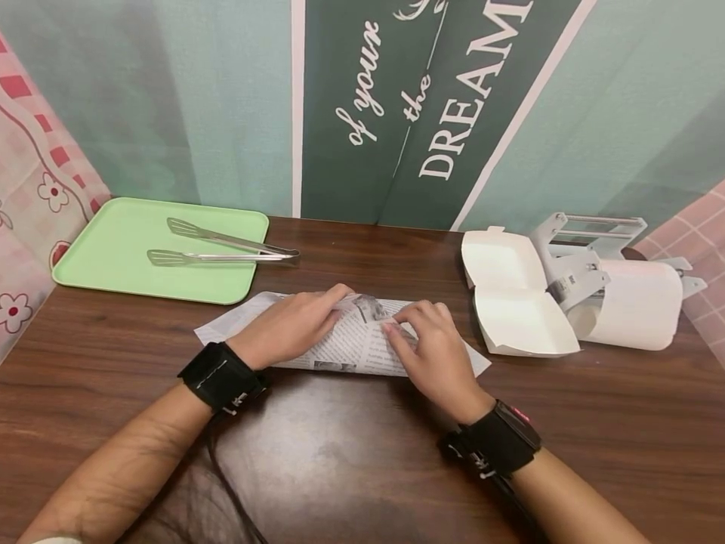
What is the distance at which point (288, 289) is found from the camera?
54.1cm

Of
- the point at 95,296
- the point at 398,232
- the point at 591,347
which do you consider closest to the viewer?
the point at 95,296

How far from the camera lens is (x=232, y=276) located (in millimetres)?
529

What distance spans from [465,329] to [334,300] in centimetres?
24.9

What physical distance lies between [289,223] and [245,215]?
0.083m

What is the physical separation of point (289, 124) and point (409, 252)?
12.48 inches

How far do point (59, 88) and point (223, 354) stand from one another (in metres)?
0.453

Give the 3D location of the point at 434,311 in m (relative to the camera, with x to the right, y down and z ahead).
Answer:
(0.083, 0.052, 0.426)

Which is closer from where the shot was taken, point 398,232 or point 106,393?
point 106,393

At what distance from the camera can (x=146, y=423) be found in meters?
0.313

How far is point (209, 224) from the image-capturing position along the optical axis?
571 millimetres

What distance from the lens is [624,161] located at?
57.5 centimetres

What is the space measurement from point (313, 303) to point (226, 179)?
1.090 ft

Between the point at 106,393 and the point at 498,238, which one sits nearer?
the point at 106,393

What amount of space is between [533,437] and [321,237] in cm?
44.0

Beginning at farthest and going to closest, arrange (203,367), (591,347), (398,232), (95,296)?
(398,232) > (591,347) > (95,296) > (203,367)

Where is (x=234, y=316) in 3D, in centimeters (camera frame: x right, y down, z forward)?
(-19.1, 7.3, 49.8)

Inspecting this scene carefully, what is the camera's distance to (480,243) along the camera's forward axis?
0.618m

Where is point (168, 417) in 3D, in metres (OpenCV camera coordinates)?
(-0.188, 0.158, 0.315)

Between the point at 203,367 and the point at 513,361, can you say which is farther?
the point at 513,361

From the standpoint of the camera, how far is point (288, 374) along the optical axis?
456mm

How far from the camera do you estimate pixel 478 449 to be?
373 millimetres

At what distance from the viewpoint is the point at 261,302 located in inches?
20.45
